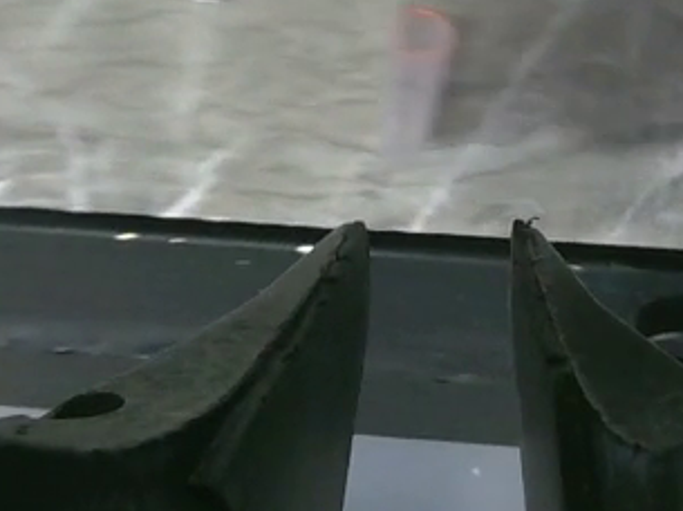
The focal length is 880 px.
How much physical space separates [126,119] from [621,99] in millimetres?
91

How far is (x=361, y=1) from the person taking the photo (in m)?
0.132

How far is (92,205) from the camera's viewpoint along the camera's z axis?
201 mm

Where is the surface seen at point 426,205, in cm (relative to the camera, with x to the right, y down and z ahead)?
(1.7, -1.0, 17.9)

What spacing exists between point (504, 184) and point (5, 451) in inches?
5.25

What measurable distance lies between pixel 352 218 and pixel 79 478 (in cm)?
14.2

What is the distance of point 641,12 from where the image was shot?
0.404 feet

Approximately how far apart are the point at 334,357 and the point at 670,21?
69 millimetres

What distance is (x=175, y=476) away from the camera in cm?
6.1

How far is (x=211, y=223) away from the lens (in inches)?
7.91

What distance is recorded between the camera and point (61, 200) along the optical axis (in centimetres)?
20.2

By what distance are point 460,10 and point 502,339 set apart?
11.2 cm

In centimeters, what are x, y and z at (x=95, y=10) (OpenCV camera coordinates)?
(-4.0, -4.0, 14.5)

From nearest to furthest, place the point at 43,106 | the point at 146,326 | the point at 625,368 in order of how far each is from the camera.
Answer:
the point at 625,368, the point at 43,106, the point at 146,326

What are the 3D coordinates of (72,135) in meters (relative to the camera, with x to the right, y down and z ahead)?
(-0.052, -0.024, 0.178)

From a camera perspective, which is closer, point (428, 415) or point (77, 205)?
point (77, 205)

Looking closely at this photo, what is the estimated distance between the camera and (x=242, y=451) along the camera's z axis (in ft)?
0.253

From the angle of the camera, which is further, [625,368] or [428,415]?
[428,415]

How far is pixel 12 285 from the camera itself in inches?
9.45

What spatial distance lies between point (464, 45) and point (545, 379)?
0.219 ft

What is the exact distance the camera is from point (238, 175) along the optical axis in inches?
7.12

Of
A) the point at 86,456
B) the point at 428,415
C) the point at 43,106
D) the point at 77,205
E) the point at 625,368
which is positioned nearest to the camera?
the point at 86,456

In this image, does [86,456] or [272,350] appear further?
[272,350]
